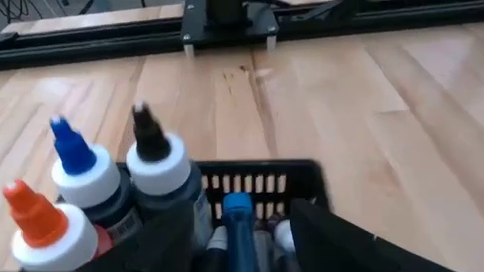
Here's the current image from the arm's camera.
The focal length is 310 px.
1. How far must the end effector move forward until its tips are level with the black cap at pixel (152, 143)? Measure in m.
about 0.031 meters
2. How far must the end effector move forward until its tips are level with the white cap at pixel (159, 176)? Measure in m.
about 0.029 meters
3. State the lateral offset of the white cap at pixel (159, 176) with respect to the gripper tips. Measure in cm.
3.5 centimeters left
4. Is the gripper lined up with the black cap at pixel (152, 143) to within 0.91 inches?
no
